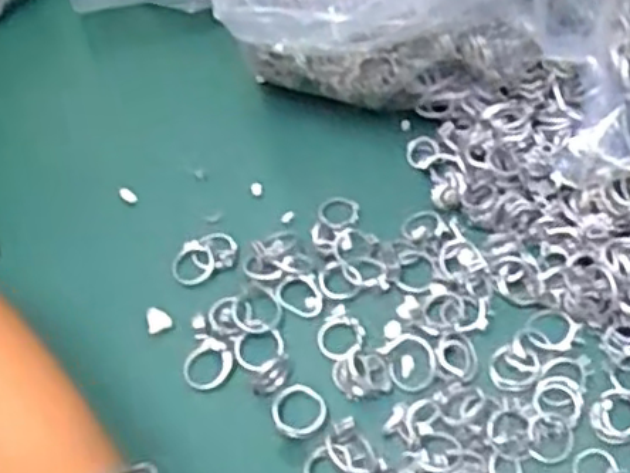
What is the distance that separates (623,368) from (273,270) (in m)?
0.17

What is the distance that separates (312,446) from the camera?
1.202 ft

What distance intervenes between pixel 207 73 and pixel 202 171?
7.1 centimetres

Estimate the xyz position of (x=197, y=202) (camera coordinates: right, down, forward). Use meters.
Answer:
(-0.058, -0.018, 0.451)

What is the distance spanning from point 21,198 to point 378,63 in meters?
0.20

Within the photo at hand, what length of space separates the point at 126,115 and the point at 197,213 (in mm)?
78

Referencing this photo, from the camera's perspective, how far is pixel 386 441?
365 mm

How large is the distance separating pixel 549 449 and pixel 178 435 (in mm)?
154

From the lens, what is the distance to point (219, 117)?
0.48 m

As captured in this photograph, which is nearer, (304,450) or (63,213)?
(304,450)

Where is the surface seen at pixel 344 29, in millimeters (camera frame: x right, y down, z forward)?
(14, -97, 402)

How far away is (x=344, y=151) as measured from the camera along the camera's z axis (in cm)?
46.8

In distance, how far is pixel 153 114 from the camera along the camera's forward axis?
48.4 cm

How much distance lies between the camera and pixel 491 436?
0.36 meters

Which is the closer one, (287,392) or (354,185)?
(287,392)

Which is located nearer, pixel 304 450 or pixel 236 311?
pixel 304 450

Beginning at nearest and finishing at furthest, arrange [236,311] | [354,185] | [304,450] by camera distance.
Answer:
[304,450] → [236,311] → [354,185]

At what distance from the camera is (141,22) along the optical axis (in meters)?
0.52

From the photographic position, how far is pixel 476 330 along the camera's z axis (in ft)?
1.27

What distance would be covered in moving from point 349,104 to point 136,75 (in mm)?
123

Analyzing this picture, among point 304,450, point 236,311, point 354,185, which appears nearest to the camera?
point 304,450

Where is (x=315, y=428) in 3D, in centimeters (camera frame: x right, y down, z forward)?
(0.1, 7.9, 37.1)

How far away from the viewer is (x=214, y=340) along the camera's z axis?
401mm
